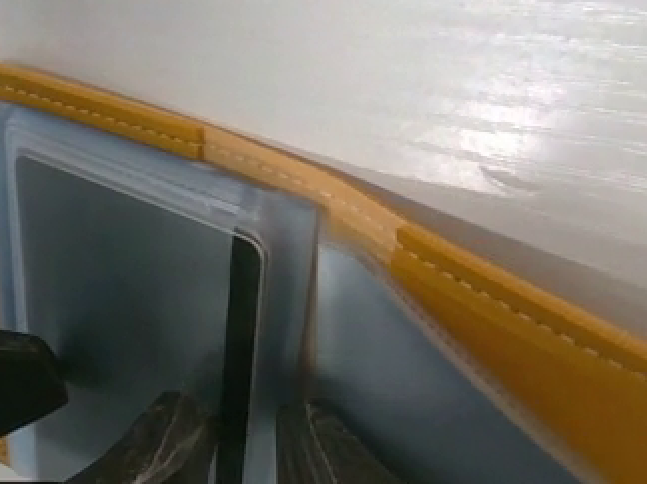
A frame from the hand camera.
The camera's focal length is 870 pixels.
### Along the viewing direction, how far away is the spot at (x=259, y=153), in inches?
5.5

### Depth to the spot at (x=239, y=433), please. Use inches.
6.0

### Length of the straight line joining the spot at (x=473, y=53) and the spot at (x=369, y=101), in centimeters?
1.8

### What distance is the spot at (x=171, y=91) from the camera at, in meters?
0.150

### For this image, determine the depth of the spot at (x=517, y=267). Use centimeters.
12.6

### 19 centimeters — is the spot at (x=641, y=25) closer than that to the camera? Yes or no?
yes

